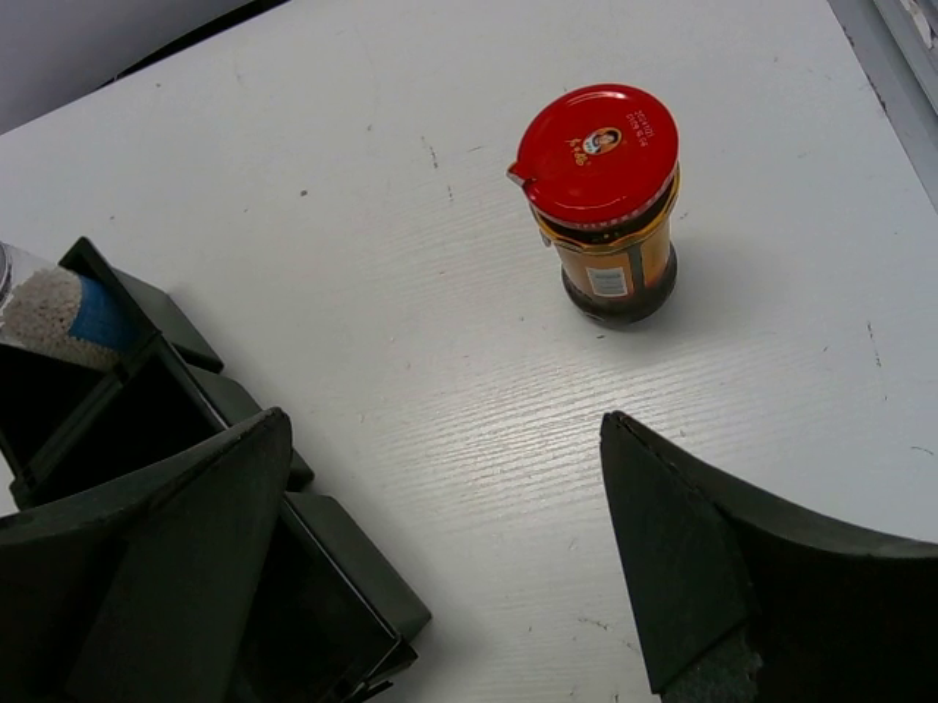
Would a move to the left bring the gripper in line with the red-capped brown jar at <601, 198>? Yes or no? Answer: no
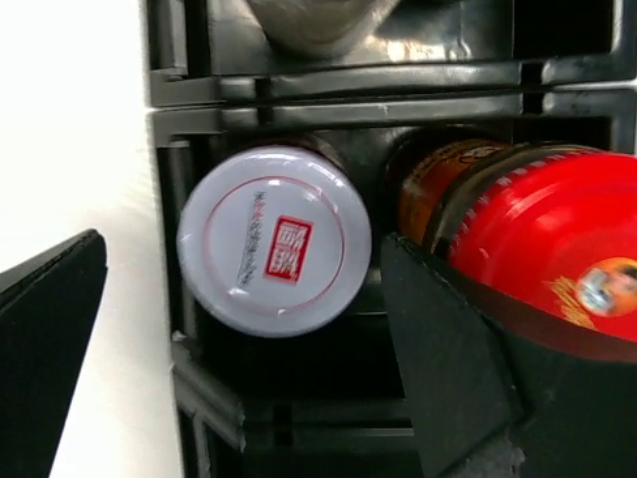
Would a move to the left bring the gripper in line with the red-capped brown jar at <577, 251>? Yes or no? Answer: no
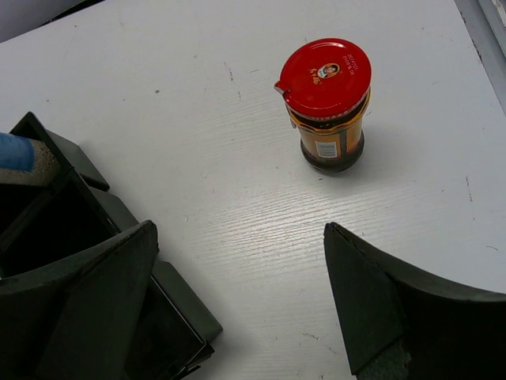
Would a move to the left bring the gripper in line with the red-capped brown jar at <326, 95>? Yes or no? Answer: no
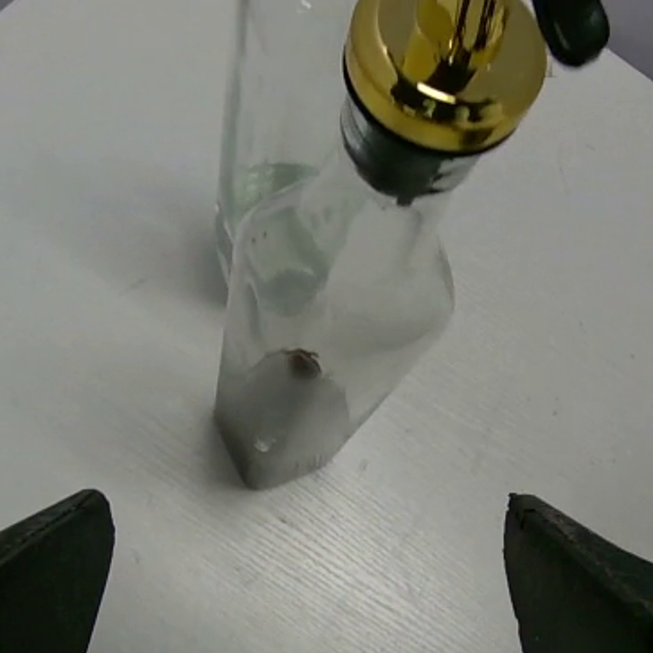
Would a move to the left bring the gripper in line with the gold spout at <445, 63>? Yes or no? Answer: no
